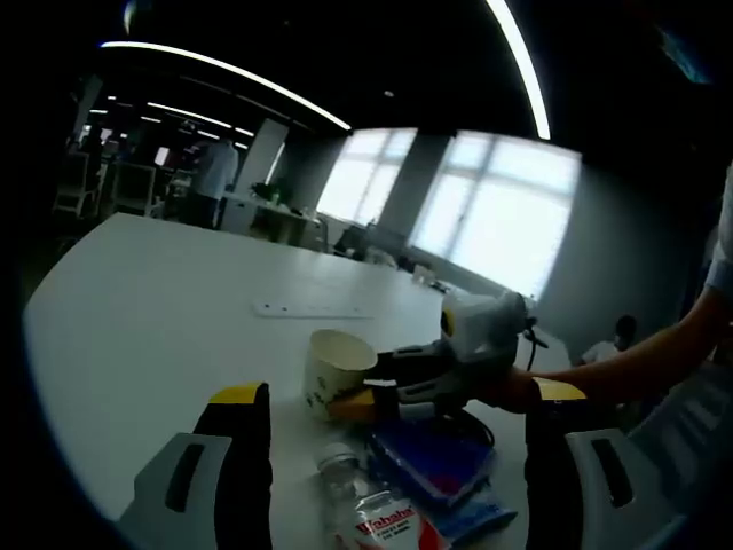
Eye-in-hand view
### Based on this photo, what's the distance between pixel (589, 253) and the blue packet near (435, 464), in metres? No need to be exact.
It comes to 2.50 m.

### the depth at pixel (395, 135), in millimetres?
I'd say 3425 mm.

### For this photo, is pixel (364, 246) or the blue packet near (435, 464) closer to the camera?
The blue packet near (435, 464).

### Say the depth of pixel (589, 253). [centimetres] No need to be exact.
The camera is 176 cm from pixel (589, 253).

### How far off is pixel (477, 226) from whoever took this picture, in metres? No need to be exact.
I'd estimate 2.56 m.

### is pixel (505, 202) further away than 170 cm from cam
yep

